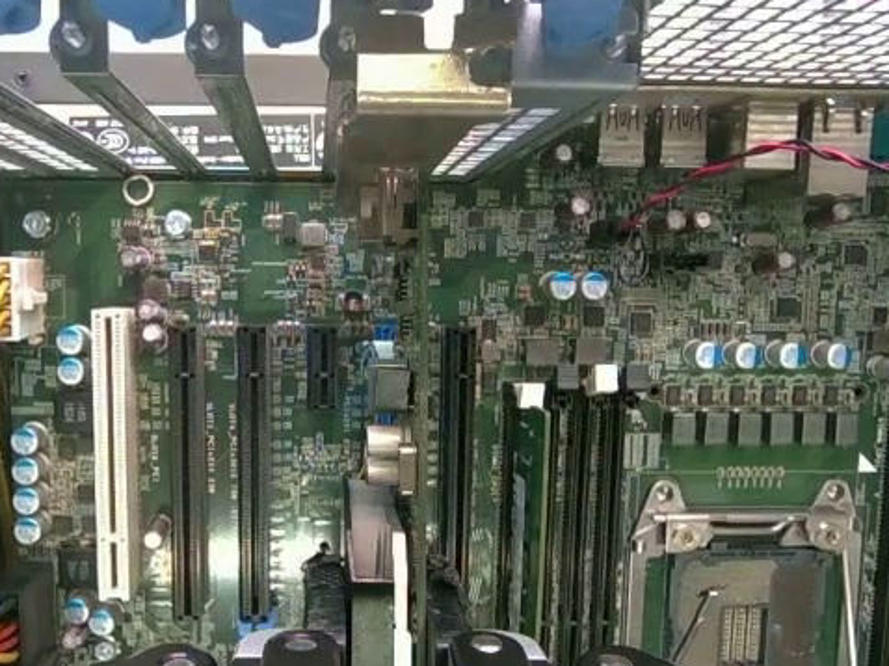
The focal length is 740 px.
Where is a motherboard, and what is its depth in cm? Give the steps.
Position in the image: (622, 421)
Opposite edges: (14, 392), (884, 454)
Size in the image = sqrt((884 - 14)^2 + (454 - 392)^2) = 872 px
True size ≈ 27.3 cm
Depth = focal length * true size / size in the image = 740 * 27.3 / 872 = 23.2 cm
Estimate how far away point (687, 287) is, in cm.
22.4
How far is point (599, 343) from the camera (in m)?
0.223
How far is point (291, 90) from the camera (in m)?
0.129
